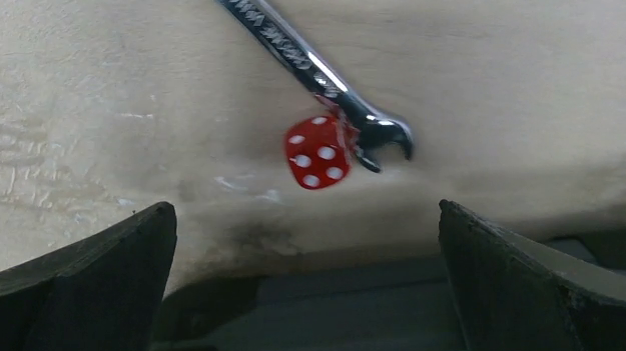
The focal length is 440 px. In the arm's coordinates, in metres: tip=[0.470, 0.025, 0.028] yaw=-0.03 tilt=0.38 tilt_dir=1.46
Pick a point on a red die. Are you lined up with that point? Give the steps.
Red die: pixel (318, 152)
Going straight down, the gripper lands at: (306, 196)
Error right in the image ≈ 0.003 m
Error up in the image ≈ 0.027 m
Image right, in the arm's axes = (cos(yaw), sin(yaw)) = (cos(-0.03), sin(-0.03)) = (1.000, -0.030)
Image up, in the arm's axes = (-sin(yaw), cos(yaw)) = (0.030, 1.000)
Move = error right * image right + error up * image up = 0.003 * (1.000, -0.030) + 0.027 * (0.030, 1.000) = (0.004, 0.027) m
Target = tip + move = (0.470, 0.025) + (0.004, 0.027) = (0.474, 0.052) m
Length of the move = sqrt(0.004^2 + 0.027^2) = 0.027 m
Lined up (within 0.02 m)? 0.027 >= 0.02, so no
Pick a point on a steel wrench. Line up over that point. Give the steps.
Steel wrench: pixel (260, 21)
Going straight down, the gripper lands at: (306, 196)
Error right in the image ≈ -0.013 m
Error up in the image ≈ 0.064 m
Image right, in the arm's axes = (cos(yaw), sin(yaw)) = (cos(-0.03), sin(-0.03)) = (1.000, -0.030)
Image up, in the arm's axes = (-sin(yaw), cos(yaw)) = (0.030, 1.000)
Move = error right * image right + error up * image up = -0.013 * (1.000, -0.030) + 0.064 * (0.030, 1.000) = (-0.011, 0.064) m
Target = tip + move = (0.470, 0.025) + (-0.011, 0.064) = (0.459, 0.089) m
Length of the move = sqrt((-0.011)^2 + 0.064^2) = 0.065 m
Lined up already (within 0.02 m)? 0.065 >= 0.02, so no
